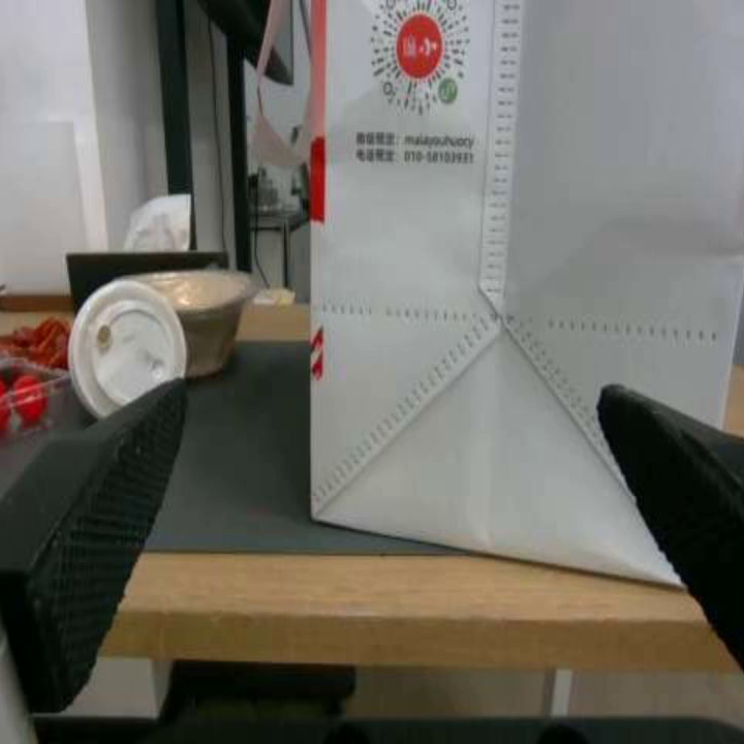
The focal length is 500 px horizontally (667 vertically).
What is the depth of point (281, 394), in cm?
46.3
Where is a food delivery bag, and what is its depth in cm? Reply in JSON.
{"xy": [512, 310], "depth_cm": 22.5}
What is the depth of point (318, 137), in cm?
23.9
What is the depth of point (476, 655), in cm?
21.1
